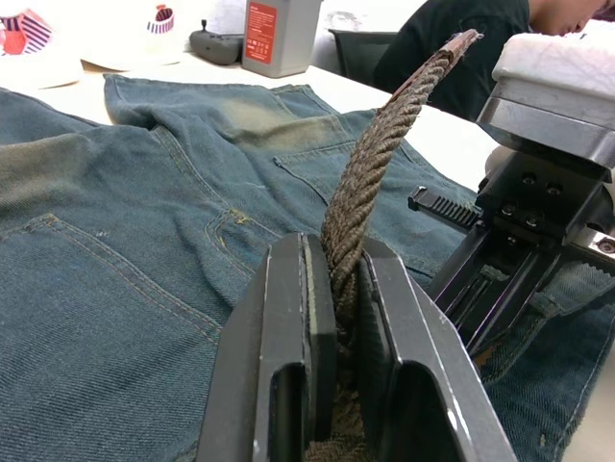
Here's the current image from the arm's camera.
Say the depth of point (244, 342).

61 millimeters

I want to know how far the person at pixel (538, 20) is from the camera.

899 millimeters

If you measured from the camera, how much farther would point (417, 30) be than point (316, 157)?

513 millimeters

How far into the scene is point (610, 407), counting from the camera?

207 millimeters

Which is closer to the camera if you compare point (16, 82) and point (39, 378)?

point (39, 378)

